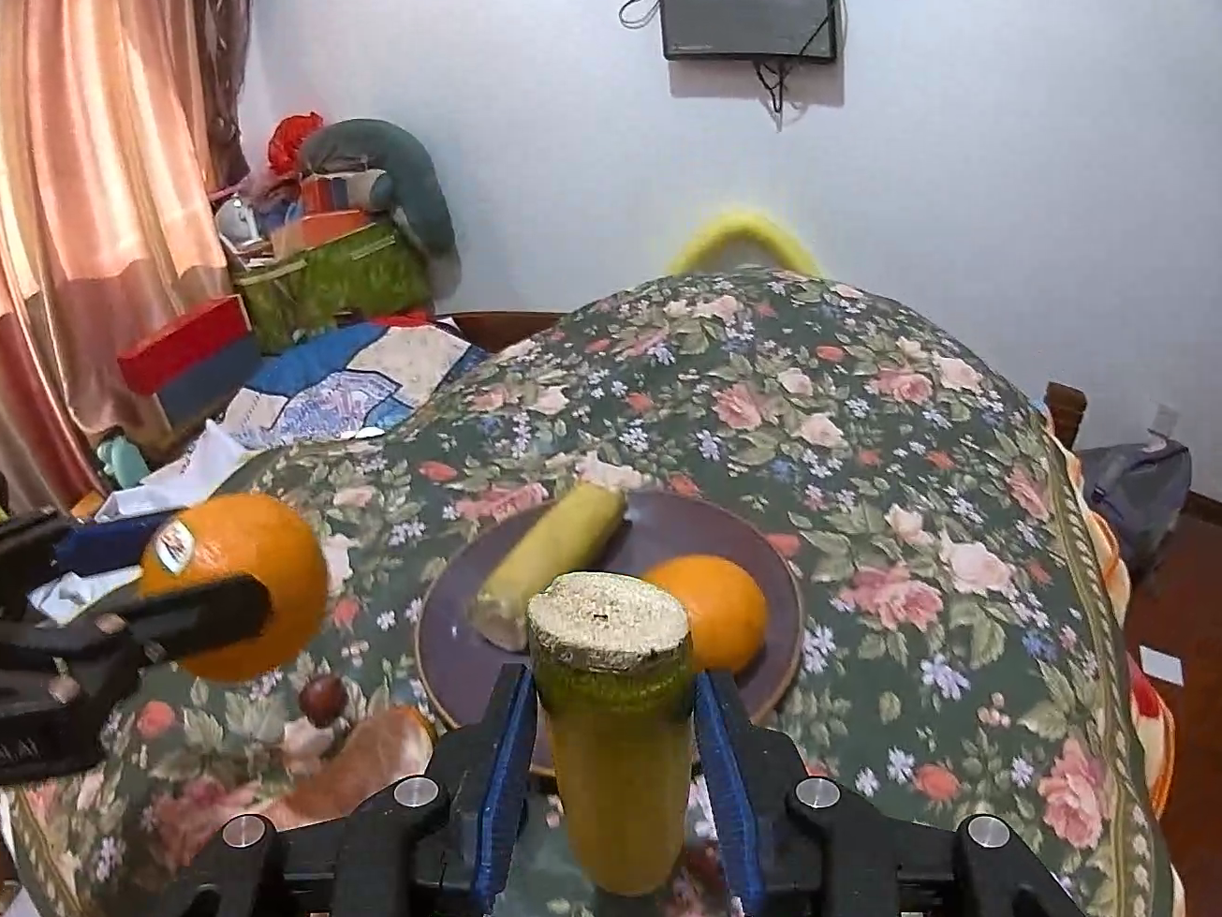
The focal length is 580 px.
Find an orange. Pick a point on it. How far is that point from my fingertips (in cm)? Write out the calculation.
Where the fingertips would meet: at (613, 703), depth ≈ 12.9 cm
Orange: at (722, 600), depth ≈ 23.9 cm
Forward = object depth - fingertip depth = 23.9 - 12.9 = 11.0 cm
Right of the fingertips ≈ 4.6 cm
Down from the fingertips ≈ -1.3 cm
Total distance = √(forward² + right² + down²) = √(11.0² + 4.6² + (-1.3)²) = 12.0 cm
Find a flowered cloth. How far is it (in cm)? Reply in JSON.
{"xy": [962, 681], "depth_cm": 25.2}
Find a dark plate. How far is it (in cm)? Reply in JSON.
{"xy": [665, 525], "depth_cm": 33.5}
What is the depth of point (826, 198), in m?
1.114
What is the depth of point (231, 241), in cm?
135.0
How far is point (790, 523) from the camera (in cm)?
35.5
